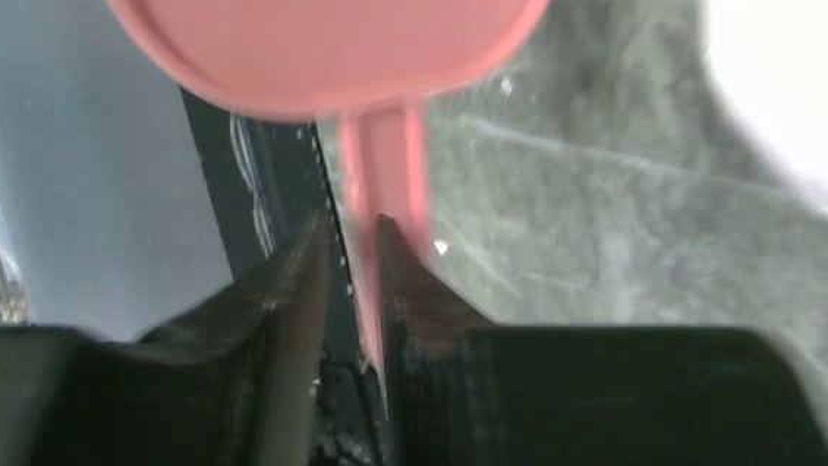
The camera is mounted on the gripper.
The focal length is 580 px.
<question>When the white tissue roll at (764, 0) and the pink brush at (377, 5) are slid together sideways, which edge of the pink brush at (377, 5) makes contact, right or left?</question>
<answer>Right.</answer>
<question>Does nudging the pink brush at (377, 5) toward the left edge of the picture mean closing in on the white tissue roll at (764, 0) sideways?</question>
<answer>No.</answer>
